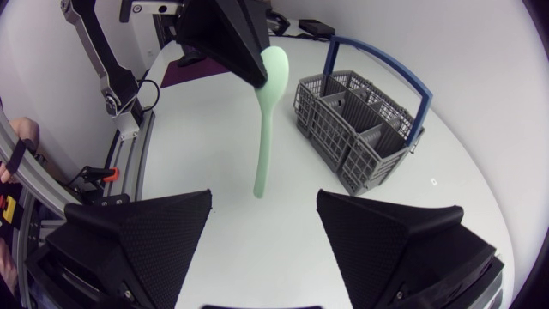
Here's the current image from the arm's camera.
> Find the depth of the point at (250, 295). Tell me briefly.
From the lens, the point at (250, 295) is about 215mm away.
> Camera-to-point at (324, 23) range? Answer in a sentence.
The camera sees the point at (324, 23) at a depth of 1020mm.
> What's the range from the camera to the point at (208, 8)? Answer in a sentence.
The range from the camera to the point at (208, 8) is 105mm.
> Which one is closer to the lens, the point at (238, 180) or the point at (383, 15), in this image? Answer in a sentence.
Checking the point at (238, 180) against the point at (383, 15), the one with less depth is the point at (238, 180).
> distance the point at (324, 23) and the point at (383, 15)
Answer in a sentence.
As the crow flies, the point at (324, 23) to the point at (383, 15) is 509mm.
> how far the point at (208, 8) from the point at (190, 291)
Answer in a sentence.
Between the point at (208, 8) and the point at (190, 291), the distance is 339mm.
